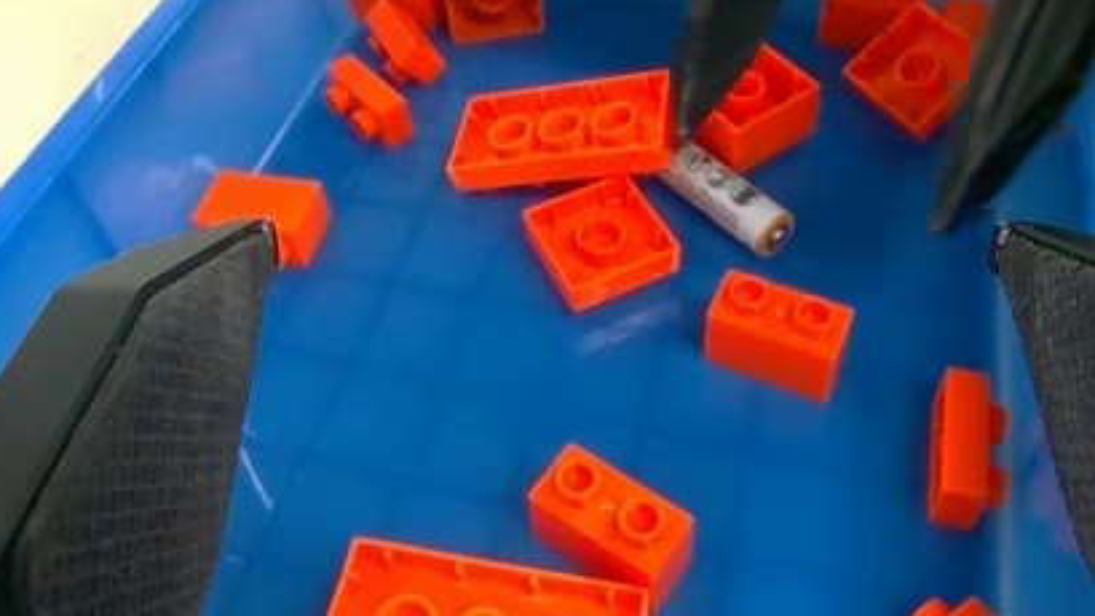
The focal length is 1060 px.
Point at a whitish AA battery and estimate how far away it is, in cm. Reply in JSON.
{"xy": [697, 178], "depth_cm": 27.6}
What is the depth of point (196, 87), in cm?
27.4
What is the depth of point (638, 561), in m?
0.20
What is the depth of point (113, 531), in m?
0.07
